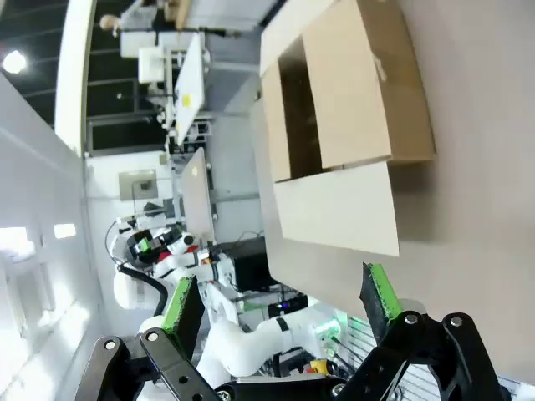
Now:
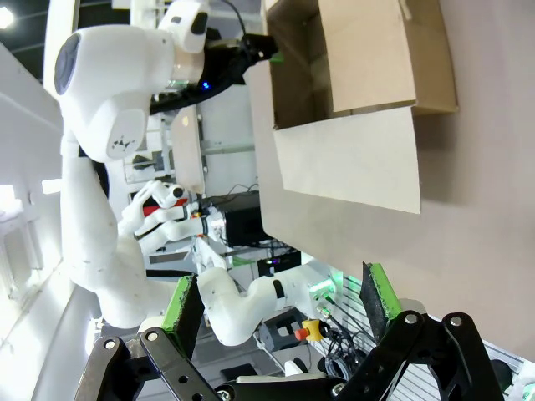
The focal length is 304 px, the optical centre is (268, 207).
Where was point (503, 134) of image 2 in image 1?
[476, 175]
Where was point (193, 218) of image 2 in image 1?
[204, 264]
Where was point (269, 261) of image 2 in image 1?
[279, 305]
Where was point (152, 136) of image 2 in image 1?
[163, 184]
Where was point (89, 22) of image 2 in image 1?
[99, 72]
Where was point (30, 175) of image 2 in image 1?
[43, 218]
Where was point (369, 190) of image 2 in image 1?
[357, 236]
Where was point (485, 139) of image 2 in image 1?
[460, 181]
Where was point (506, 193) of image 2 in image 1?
[482, 229]
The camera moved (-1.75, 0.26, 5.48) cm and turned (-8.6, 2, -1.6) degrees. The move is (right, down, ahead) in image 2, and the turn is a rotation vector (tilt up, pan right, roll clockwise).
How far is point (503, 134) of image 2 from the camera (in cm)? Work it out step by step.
Same point in image 1: (476, 175)
Lens distortion: too large to triangulate
Depth ≈ 27.6 cm
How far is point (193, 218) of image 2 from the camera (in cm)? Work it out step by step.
Same point in image 1: (204, 264)
Lens distortion: small
With the camera's turn undone = (204, 264) rotated by (8.6, -2, 1.6) degrees = (193, 216)
Parallax in y = 216 − 218 = -2 px, too small to triangulate
Depth ≈ 202.8 cm
